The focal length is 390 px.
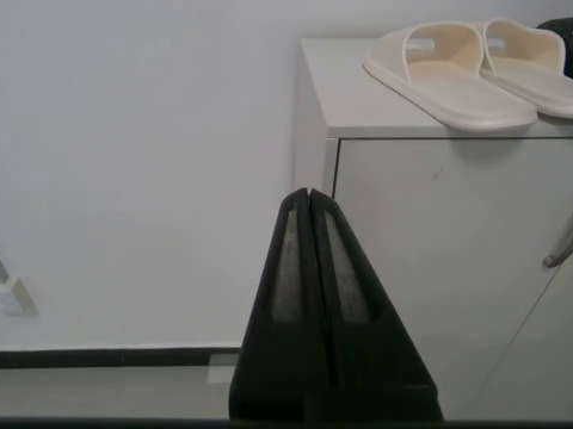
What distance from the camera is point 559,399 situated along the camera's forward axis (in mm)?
499

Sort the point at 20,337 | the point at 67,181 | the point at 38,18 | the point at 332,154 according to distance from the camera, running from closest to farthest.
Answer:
the point at 332,154 < the point at 38,18 < the point at 67,181 < the point at 20,337

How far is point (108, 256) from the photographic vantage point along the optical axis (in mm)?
604

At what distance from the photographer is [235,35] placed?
1.434 ft

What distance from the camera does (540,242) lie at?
326 millimetres

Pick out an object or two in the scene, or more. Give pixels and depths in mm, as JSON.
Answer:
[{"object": "cabinet", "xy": [433, 238], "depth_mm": 311}]

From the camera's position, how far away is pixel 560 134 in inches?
10.41

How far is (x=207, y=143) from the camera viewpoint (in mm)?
505

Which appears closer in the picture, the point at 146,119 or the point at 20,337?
the point at 146,119

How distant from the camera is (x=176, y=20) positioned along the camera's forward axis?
0.423 metres

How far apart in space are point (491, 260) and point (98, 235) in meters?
0.519

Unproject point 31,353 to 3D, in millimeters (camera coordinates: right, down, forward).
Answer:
(-490, 267, 723)

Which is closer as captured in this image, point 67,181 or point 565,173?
point 565,173

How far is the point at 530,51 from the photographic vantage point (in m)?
0.323

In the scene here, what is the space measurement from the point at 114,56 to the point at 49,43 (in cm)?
6.9

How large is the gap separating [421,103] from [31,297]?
0.684 metres

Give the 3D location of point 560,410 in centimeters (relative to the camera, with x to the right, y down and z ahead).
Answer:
(36.3, 26.1, 51.7)

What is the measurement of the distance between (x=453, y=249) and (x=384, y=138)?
126 millimetres
